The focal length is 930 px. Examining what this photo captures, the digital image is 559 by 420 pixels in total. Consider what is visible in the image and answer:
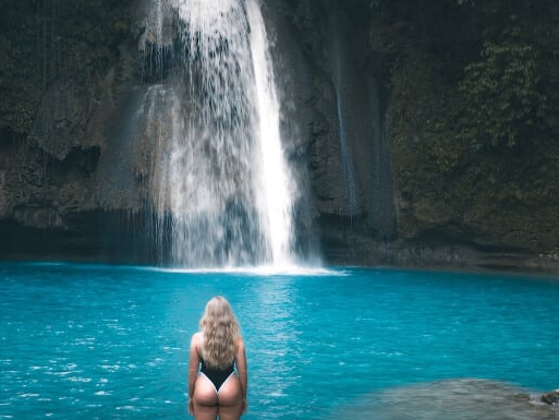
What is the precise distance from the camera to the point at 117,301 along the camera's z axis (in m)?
15.4

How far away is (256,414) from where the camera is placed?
8.72 meters

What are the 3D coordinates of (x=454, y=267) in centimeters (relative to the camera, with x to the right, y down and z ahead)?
(407, 135, 2208)

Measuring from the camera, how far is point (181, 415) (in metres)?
8.58

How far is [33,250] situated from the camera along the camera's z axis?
22.8 m

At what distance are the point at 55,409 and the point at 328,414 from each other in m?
2.57

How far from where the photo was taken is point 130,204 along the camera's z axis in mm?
21272

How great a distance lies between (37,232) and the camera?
73.3 feet

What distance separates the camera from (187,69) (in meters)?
21.9

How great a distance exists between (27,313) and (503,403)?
7750mm

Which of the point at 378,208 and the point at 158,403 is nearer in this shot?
the point at 158,403

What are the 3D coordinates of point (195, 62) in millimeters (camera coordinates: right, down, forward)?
(-2001, -3489, 21953)

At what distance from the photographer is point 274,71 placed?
22529mm

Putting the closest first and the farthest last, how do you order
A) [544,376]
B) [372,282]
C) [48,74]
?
[544,376], [372,282], [48,74]

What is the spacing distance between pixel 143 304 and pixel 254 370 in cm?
492

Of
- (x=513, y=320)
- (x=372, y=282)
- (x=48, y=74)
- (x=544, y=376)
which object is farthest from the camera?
(x=48, y=74)

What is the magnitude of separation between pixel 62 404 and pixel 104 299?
6.89m

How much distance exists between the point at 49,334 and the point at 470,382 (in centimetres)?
561

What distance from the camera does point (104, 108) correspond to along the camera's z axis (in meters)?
22.1

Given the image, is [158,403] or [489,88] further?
[489,88]

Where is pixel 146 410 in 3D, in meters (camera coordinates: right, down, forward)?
(-1.25, 1.89, 8.68)

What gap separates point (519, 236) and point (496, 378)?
11.6 meters

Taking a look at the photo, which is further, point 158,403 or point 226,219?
point 226,219
